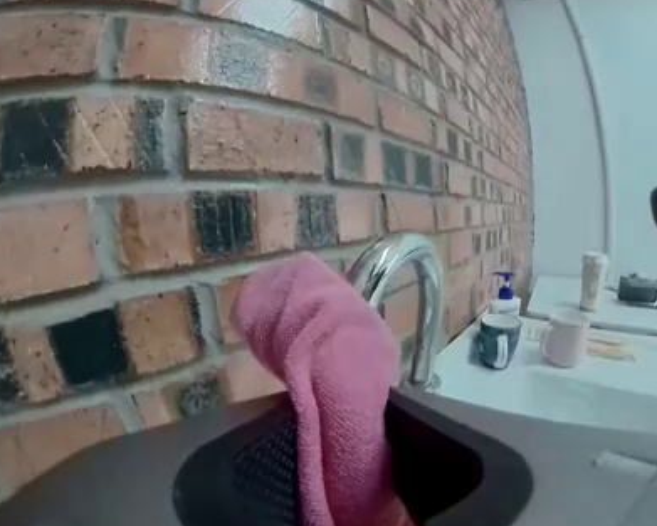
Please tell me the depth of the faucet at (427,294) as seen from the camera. Approx. 20.8 cm
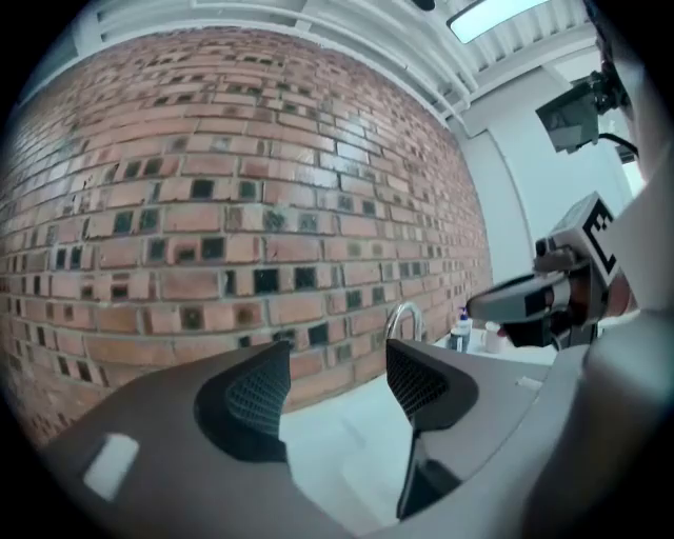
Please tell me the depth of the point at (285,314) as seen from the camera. Approx. 30.1 cm
